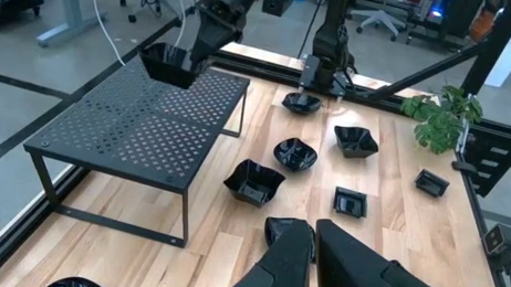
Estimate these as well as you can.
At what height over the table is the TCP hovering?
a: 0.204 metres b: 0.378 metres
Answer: b
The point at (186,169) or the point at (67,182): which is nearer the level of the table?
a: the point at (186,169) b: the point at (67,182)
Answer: b
